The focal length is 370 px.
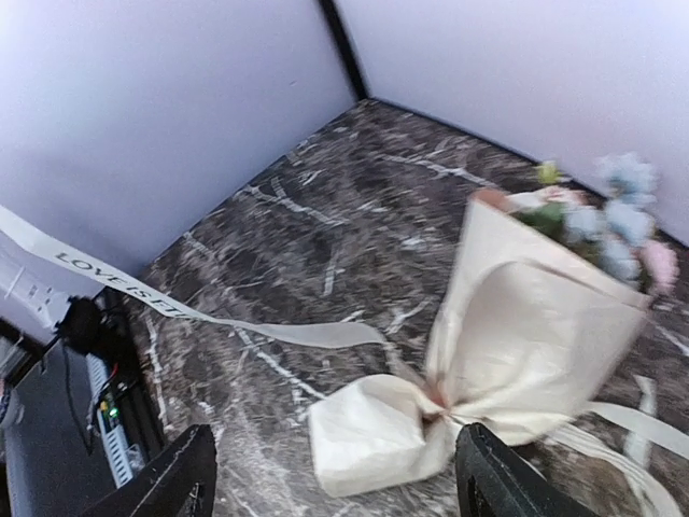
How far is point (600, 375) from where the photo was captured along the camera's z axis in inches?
10.27

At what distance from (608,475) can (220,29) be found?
904 millimetres

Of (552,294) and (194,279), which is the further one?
(194,279)

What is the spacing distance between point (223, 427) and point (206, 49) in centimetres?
66.3

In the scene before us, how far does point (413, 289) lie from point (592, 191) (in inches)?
13.10

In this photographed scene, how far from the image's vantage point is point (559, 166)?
51.6cm

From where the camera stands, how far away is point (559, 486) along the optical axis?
27.5cm

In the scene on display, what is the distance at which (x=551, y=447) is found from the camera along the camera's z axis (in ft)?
0.990

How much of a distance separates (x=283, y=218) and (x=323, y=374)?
308 millimetres

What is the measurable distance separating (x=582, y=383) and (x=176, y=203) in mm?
776

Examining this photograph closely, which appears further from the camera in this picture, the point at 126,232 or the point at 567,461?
the point at 126,232

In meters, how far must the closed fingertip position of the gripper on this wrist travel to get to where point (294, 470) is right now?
0.350

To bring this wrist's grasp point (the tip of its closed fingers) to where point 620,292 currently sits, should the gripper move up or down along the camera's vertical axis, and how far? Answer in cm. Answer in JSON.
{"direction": "up", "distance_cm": 2.5}

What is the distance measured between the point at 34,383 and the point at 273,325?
2.165ft

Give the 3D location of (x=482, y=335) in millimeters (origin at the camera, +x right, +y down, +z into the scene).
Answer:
(132, 68, 305)

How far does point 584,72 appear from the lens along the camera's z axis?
0.367 meters

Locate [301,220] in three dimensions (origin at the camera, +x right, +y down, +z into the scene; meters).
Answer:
(-0.056, -0.067, 0.630)

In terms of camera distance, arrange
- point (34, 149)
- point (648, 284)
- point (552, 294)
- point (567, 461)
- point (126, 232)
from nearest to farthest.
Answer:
1. point (552, 294)
2. point (567, 461)
3. point (648, 284)
4. point (34, 149)
5. point (126, 232)

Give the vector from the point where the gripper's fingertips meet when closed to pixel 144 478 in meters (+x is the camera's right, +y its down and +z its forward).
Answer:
(-0.042, -0.004, -0.030)

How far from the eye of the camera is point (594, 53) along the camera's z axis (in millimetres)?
333

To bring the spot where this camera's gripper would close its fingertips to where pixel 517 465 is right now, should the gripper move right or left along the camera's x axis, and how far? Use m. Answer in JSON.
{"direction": "right", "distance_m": 0.041}

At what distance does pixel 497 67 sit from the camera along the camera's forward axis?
48.6cm

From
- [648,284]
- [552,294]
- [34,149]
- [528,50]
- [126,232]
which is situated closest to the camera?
[552,294]

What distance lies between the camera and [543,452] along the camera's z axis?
0.303 m

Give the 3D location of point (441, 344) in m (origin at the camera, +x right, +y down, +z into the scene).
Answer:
(0.113, 0.089, 0.372)

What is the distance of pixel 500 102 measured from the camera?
0.535 m

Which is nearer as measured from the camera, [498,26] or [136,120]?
[498,26]
